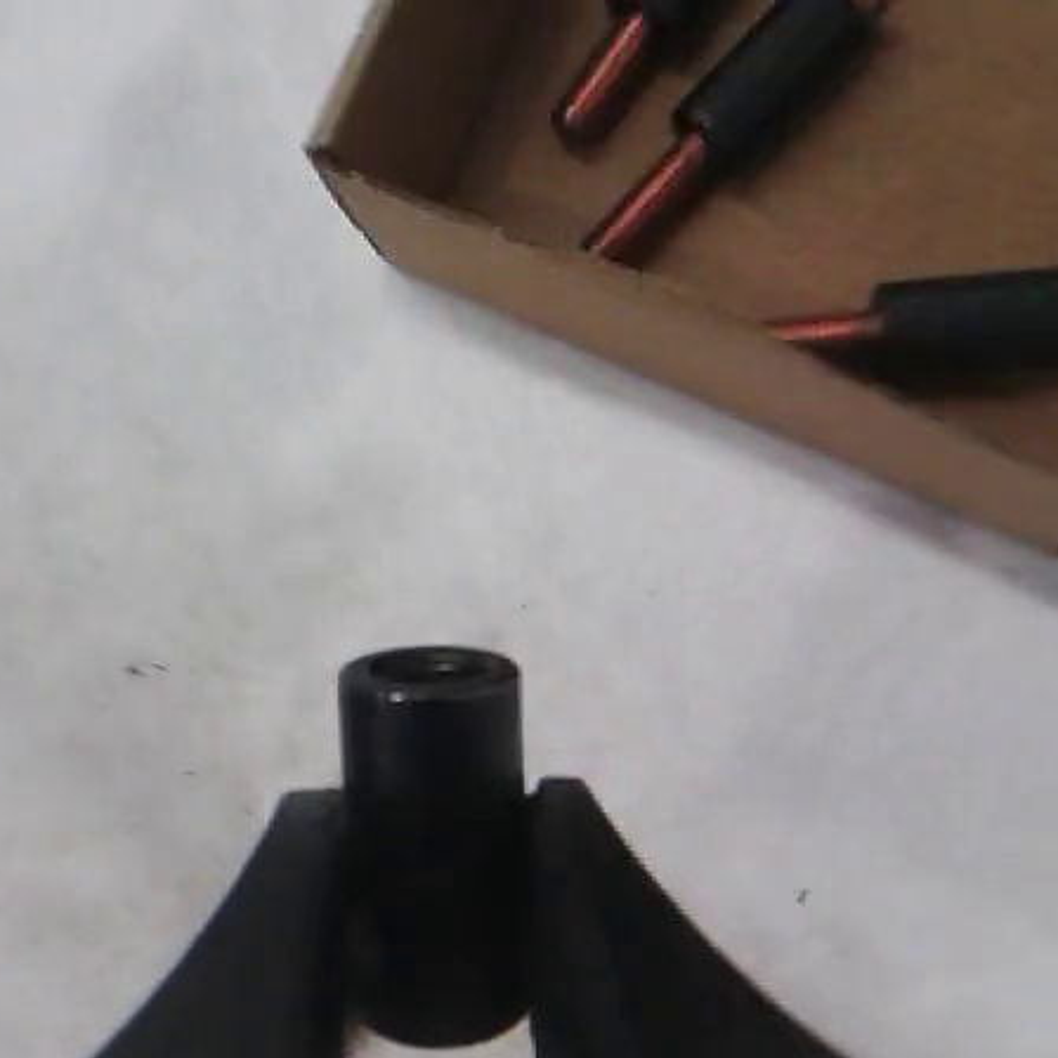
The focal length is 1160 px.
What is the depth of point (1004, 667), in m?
0.19
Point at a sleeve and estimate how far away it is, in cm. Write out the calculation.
Pixel: (430, 735)
Edges: (428, 645), (441, 1044)
Size in the image = sqrt((441 - 428)^2 + (1044 - 645)^2) = 399 px
Real size ≈ 3.6 cm
Depth = focal length * real size / size in the image = 1160 * 3.6 / 399 = 10.5 cm
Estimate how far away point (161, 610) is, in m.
0.22
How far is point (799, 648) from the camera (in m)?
0.20
